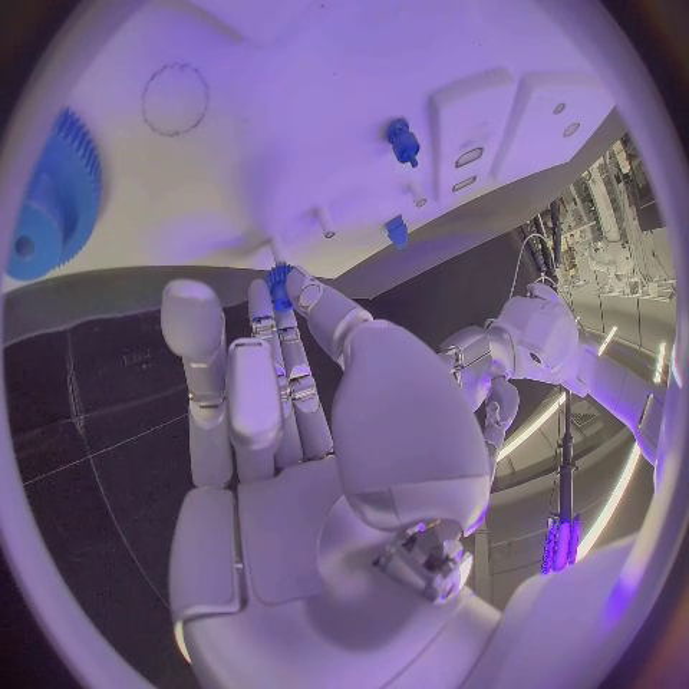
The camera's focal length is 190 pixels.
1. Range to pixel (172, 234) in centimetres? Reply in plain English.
The estimated depth of pixel (172, 234) from the camera is 7.8 centimetres.
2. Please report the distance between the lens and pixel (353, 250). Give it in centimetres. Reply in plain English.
Pixel (353, 250) appears at a camera distance of 22.7 centimetres.
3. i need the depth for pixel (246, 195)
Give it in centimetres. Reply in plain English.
The camera is separated from pixel (246, 195) by 8.7 centimetres.
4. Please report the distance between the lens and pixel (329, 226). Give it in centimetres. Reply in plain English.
Pixel (329, 226) lies at roughly 12.8 centimetres from the camera.
